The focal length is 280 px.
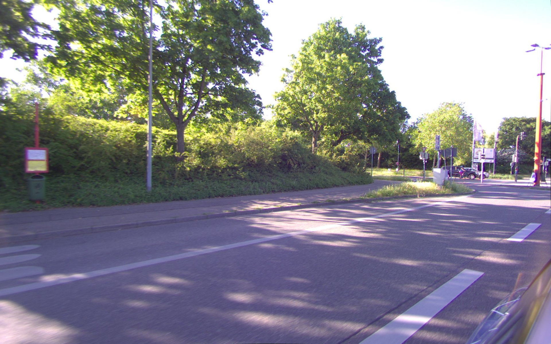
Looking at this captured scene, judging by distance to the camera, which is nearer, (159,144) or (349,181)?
(159,144)

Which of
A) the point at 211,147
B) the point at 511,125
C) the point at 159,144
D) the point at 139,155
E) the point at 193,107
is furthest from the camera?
the point at 511,125

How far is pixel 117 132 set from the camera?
484 inches

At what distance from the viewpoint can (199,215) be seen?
28.0ft

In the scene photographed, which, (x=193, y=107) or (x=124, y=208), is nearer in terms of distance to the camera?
(x=124, y=208)

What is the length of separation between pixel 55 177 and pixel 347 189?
13853mm

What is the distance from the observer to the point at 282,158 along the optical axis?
1736cm

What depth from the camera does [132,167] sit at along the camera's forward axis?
462 inches

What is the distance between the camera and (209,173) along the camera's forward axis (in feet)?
44.9

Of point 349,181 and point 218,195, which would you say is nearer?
point 218,195

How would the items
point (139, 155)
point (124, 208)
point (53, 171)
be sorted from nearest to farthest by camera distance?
1. point (124, 208)
2. point (53, 171)
3. point (139, 155)

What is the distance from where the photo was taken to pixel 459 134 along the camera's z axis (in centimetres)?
5739

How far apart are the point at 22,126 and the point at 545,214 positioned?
1897cm

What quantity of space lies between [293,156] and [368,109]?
9.68 metres

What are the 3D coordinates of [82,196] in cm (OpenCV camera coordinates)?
(-631, 88, 947)

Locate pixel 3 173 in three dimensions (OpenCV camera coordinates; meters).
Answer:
(-8.47, 0.14, 9.00)

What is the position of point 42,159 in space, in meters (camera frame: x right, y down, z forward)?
(-8.59, -0.33, 10.66)

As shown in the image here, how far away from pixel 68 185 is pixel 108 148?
175cm

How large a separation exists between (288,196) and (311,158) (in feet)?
22.9

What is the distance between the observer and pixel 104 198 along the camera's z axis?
9656 mm

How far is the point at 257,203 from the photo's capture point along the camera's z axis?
1037 centimetres

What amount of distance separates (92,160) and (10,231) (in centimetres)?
512

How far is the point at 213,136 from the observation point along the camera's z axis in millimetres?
16430
